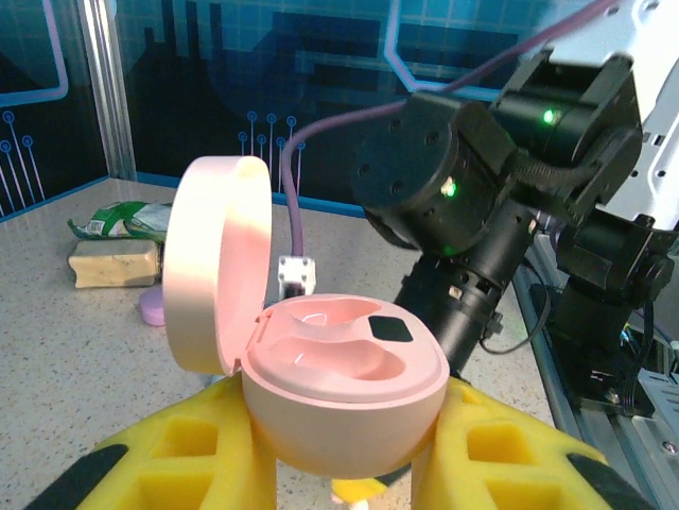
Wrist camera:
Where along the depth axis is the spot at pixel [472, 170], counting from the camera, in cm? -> 19.2
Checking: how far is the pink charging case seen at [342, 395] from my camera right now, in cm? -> 6.7
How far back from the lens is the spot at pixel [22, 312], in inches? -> 16.0
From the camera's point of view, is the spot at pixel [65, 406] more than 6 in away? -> yes
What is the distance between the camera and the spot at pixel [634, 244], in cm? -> 33.9
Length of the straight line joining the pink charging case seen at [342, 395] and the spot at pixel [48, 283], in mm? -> 508
